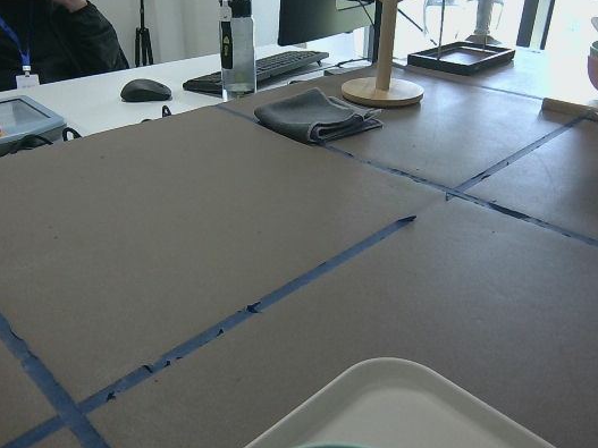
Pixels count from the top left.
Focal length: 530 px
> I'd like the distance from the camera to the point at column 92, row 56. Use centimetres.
Around 153.4 centimetres
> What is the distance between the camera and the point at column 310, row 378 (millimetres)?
Around 308 millimetres
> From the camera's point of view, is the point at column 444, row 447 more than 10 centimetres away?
Yep
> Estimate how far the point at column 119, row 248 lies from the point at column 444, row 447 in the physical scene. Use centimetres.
Around 28.5 centimetres
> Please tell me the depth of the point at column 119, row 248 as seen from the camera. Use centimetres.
Around 42.6 centimetres
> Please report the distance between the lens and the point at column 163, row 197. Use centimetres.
Around 51.0 centimetres
